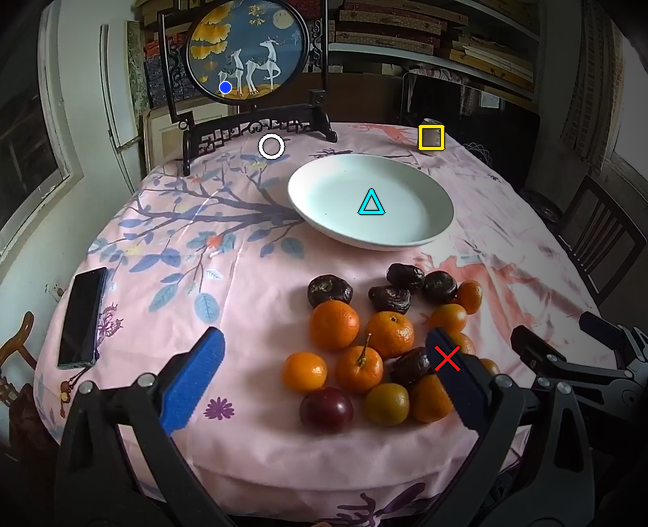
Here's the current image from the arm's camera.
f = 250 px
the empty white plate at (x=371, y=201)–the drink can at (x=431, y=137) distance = 32.3 centimeters
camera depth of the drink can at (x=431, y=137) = 53.0 centimeters
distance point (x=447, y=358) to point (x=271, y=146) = 59.0 centimeters
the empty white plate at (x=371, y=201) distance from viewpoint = 38.3 centimeters
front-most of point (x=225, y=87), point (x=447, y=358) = point (x=447, y=358)
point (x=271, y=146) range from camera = 55.7 centimeters
